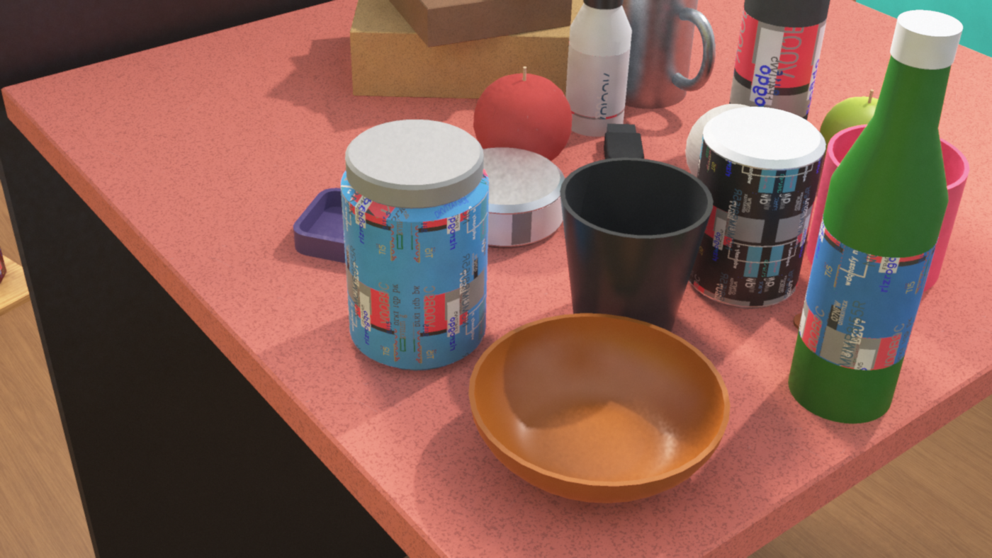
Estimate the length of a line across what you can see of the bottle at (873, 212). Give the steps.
Real size ~ 5.8 cm
Edge pixels: (826, 200), (939, 231)
Size in pixels = sqrt((939 - 826)**2 + (231 - 200)**2) = 117 px
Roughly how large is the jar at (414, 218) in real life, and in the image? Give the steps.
Real size ~ 14.5 cm
Edge pixels: (414, 120), (414, 369)
Size in pixels = 369 - 120 = 249 px
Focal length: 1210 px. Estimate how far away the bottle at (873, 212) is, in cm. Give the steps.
Distance from the camera = focal length * real size / size in pixels = 1210 * 5.8 / 117 = 60.0 cm
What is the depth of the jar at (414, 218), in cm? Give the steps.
Distance from the camera = focal length * real size / size in pixels = 1210 * 14.5 / 249 = 70.5 cm
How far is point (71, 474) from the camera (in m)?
1.82
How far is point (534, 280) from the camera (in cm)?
79.8
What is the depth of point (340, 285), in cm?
78.8
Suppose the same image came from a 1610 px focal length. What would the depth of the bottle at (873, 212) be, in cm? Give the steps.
Distance from the camera = focal length * real size / size in pixels = 1610 * 5.8 / 117 = 79.8 cm
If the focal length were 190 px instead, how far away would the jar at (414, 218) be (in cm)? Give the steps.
Distance from the camera = focal length * real size / size in pixels = 190 * 14.5 / 249 = 11.1 cm
